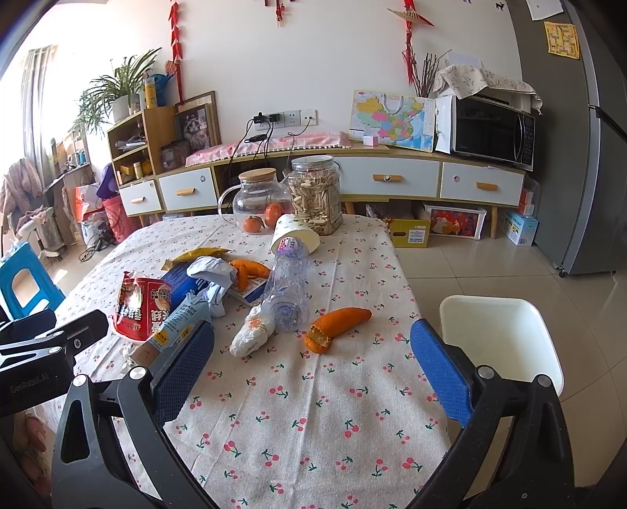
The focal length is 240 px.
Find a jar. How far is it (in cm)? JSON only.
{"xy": [314, 179], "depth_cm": 44.2}
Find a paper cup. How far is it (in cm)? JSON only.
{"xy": [288, 227], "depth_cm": 41.0}
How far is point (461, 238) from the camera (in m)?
1.046
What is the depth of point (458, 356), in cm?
7.4
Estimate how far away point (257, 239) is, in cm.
49.7
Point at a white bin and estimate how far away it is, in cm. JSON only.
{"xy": [504, 334], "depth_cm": 36.1}
